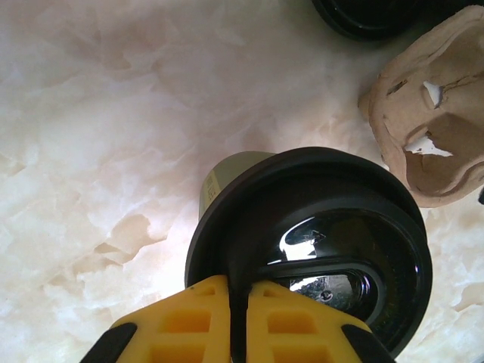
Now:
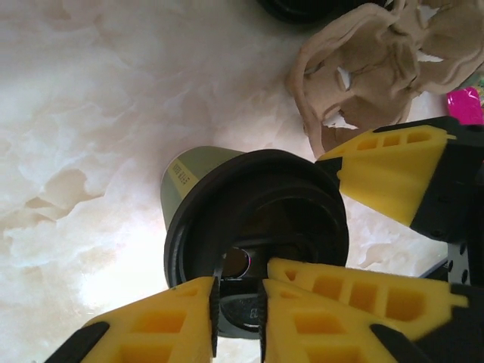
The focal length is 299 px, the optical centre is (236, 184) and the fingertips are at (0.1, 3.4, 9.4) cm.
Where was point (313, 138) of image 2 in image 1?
[394, 169]
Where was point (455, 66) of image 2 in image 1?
out of view
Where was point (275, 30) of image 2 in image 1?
[346, 50]
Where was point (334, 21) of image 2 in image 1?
[424, 35]
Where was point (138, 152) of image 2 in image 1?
[198, 193]
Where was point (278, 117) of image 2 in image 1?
[351, 146]
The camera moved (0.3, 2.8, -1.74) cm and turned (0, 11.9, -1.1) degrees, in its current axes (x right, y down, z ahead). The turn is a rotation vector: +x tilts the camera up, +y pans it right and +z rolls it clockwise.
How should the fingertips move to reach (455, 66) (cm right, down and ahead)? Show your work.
Match in image 1: out of view, so can't triangulate
Depth by eye ~ 23.6 cm
Right of the camera ~ 17.5 cm
Down from the camera ~ -9.5 cm
From the fingertips = (right, down, depth) - fingertips = (17.5, -9.5, 23.6) - (0.1, 3.4, 9.4) = (17.4, -12.9, 14.2) cm
Would the fingertips close on that exact spot? no
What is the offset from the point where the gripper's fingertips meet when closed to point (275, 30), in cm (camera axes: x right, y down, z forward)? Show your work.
Match in image 1: (346, 50)
Lens distortion: small
Corrected for the turn = (346, 50) rotated by (0, -11.9, 1.1) degrees = (282, 58)
Disparity in y = 58 - 30 = 28 px
Pixels from centre = 58 - 184 = -126 px
Depth = (focal length * move down - pixels from centre * move ahead) / disparity = (299 * 2.8 - (-126) * (-1.74)) / 28 = (837.2 - 219.24) / 28 = 617.96 / 28 = 22.1 cm
Right of the camera = (x - centre x) * depth / focal length = (275 - 236) * 22.1 / 299 = 2.9 cm
Down from the camera = (y - centre y) * depth / focal length = (30 - 184) * 22.1 / 299 = -11.4 cm
From the fingertips = (right, down, depth) - fingertips = (2.9, -11.4, 22.1) - (0.1, 3.4, 9.4) = (2.8, -14.8, 12.7) cm
Would the fingertips close on that exact spot? no
